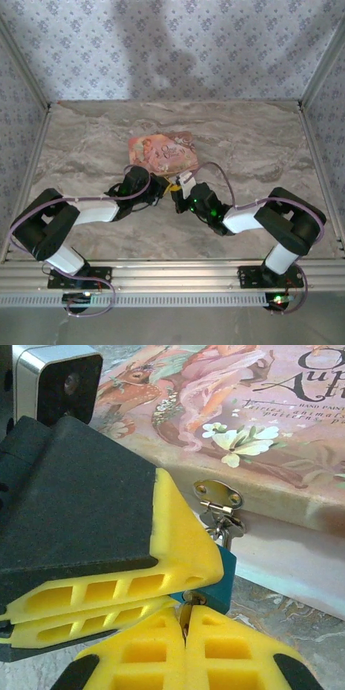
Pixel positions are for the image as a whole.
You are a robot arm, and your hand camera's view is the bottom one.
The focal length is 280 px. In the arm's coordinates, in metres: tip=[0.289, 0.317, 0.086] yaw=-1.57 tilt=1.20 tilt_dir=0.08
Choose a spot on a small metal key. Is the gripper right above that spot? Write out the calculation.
Small metal key: at (186, 610)
Going straight down, the gripper lands at: (186, 624)
Offset right in the picture ≈ 0.001 m
Offset up in the picture ≈ 0.002 m
Picture right, in the arm's axes = (cos(yaw), sin(yaw)) = (cos(-1.57), sin(-1.57)) = (0.001, -1.000)
Picture up, in the arm's axes = (-sin(yaw), cos(yaw)) = (1.000, 0.001)
Move = offset right × picture right + offset up × picture up = 0.001 × (0.001, -1.000) + 0.002 × (1.000, 0.001) = (0.002, -0.001) m
New position = tip + move = (0.289, 0.317) + (0.002, -0.001) = (0.291, 0.316) m
Length of the move = √(0.002² + (-0.001)²) = 0.002 m
Lined up (within 0.02 m)? 0.002 < 0.02, so yes
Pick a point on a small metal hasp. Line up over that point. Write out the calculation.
Small metal hasp: at (218, 496)
Going straight down, the gripper lands at: (186, 624)
Offset right in the picture ≈ 0.016 m
Offset up in the picture ≈ 0.051 m
Picture right, in the arm's axes = (cos(yaw), sin(yaw)) = (cos(-1.57), sin(-1.57)) = (0.001, -1.000)
Picture up, in the arm's axes = (-sin(yaw), cos(yaw)) = (1.000, 0.001)
Move = offset right × picture right + offset up × picture up = 0.016 × (0.001, -1.000) + 0.051 × (1.000, 0.001) = (0.051, -0.016) m
New position = tip + move = (0.289, 0.317) + (0.051, -0.016) = (0.340, 0.301) m
Length of the move = √(0.051² + (-0.016)²) = 0.053 m
Lined up before the move (within 0.02 m)? 0.053 ≥ 0.02, so no
